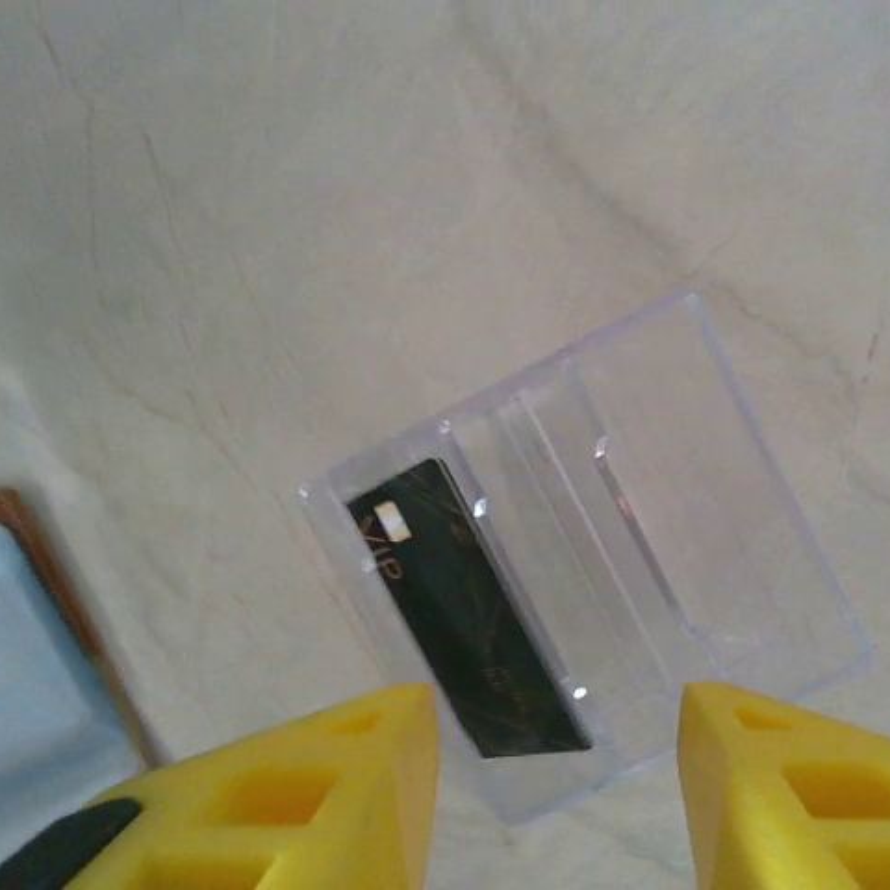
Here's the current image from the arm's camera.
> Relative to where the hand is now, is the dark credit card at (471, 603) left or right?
left
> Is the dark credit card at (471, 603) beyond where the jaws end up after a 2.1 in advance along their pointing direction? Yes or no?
yes
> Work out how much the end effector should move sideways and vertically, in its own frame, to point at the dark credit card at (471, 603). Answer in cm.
left by 2.1 cm, down by 4.8 cm
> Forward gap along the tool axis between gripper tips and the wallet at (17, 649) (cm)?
8.9 cm
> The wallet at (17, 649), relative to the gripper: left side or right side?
left
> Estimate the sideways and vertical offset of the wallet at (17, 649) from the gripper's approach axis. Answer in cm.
left by 15.1 cm, down by 6.9 cm
